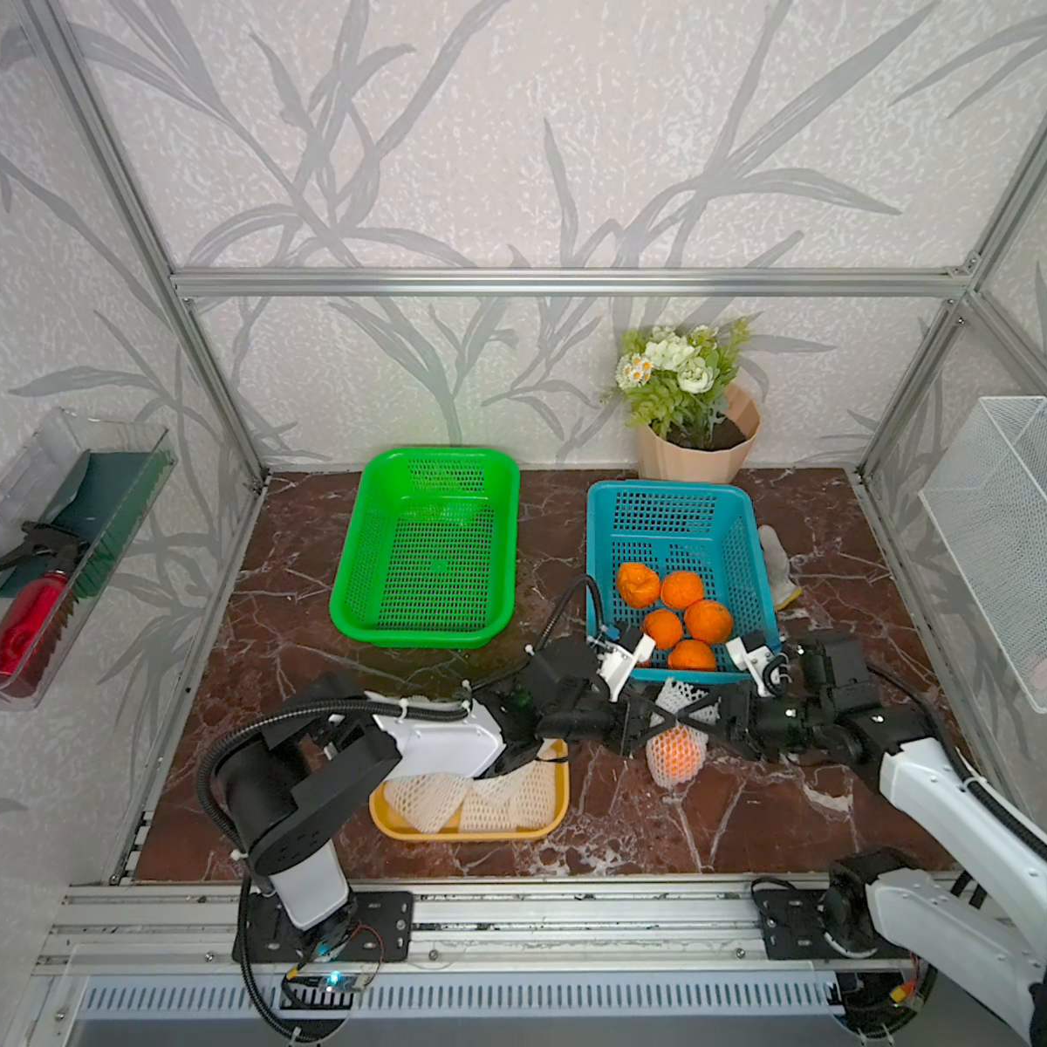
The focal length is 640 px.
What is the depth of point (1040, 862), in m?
0.461
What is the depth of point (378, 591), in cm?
104.3
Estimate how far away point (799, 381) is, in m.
1.135
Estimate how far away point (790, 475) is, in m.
1.231
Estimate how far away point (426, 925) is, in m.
0.760
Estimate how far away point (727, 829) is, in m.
0.823
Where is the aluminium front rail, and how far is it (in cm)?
(595, 927), 76.5 cm
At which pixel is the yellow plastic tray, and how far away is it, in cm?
(385, 813), 82.1 cm
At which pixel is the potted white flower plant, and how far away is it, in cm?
(681, 402), 93.6 cm
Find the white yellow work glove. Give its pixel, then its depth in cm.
(784, 590), 104.7 cm
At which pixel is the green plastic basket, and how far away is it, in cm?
(427, 552), 109.3 cm
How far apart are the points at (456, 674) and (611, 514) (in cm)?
36.8
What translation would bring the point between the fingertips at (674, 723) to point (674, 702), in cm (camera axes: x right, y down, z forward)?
-0.2, -2.7, -0.5
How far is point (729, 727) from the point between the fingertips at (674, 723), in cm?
8.5
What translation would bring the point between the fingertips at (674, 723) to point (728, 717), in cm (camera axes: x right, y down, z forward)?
4.5, -2.9, -7.0
